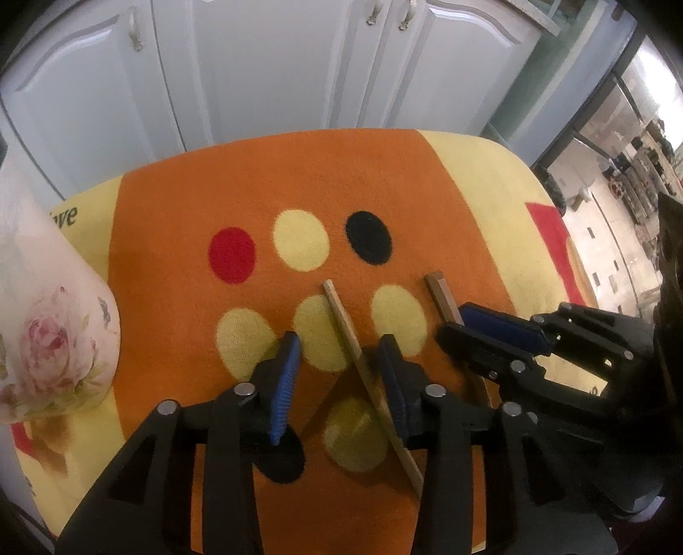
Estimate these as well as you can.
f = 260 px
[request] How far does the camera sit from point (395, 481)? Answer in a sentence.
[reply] The camera depth at point (395, 481) is 10 centimetres.
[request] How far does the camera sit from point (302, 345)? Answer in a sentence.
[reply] The camera depth at point (302, 345) is 13 centimetres.
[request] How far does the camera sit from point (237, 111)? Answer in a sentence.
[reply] The camera depth at point (237, 111) is 48 centimetres.
